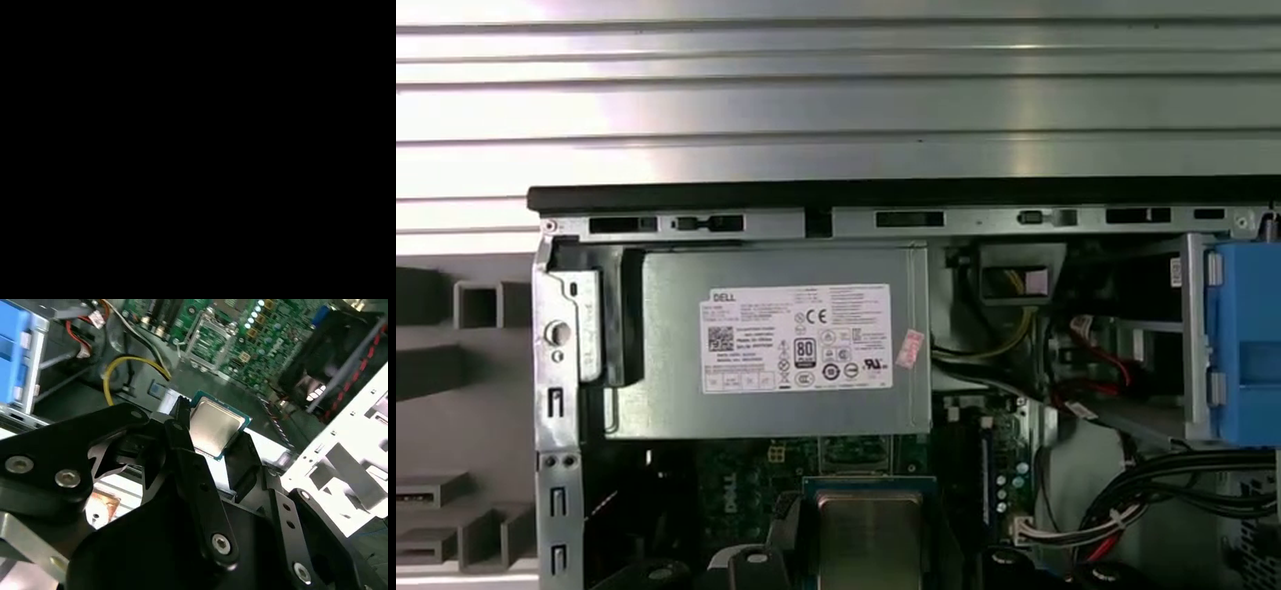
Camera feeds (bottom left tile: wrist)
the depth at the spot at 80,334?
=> Approx. 323 mm.
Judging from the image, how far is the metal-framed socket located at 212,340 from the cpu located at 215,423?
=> Approx. 213 mm.
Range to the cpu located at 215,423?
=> Approx. 150 mm.
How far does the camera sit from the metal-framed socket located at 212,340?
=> Approx. 321 mm.
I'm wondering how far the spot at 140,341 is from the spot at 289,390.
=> Approx. 204 mm.
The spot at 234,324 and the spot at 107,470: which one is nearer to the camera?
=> The spot at 107,470.
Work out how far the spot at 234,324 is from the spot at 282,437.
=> Approx. 161 mm.
